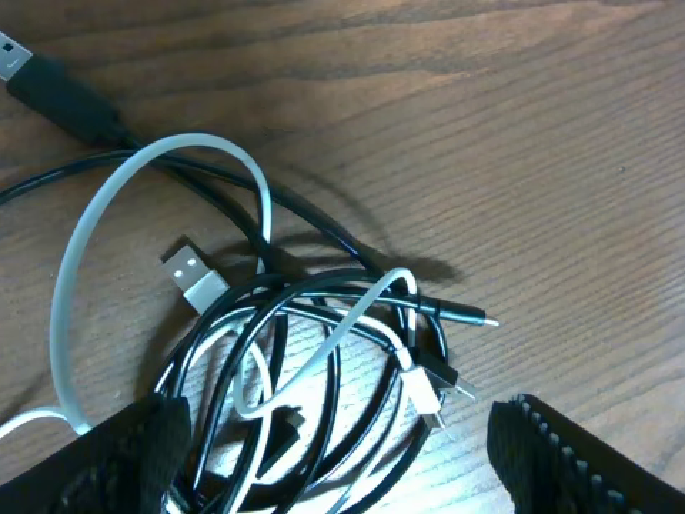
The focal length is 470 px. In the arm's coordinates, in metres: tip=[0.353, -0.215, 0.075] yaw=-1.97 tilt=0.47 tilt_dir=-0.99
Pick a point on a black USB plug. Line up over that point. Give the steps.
Black USB plug: pixel (2, 57)
Spot straight below the gripper: (282, 336)
Error right in the image ≈ -0.084 m
Error up in the image ≈ 0.088 m
Image right, in the arm's axes = (cos(yaw), sin(yaw)) = (cos(-1.97), sin(-1.97)) = (-0.389, -0.921)
Image up, in the arm's axes = (-sin(yaw), cos(yaw)) = (0.921, -0.389)
Move = error right * image right + error up * image up = -0.084 * (-0.389, -0.921) + 0.088 * (0.921, -0.389) = (0.114, 0.043) m
Target = tip + move = (0.353, -0.215) + (0.114, 0.043) = (0.467, -0.172) m
Length of the move = sqrt(0.114^2 + 0.043^2) = 0.122 m
Lined up before moving (within 0.02 m)? 0.122 >= 0.02, so no
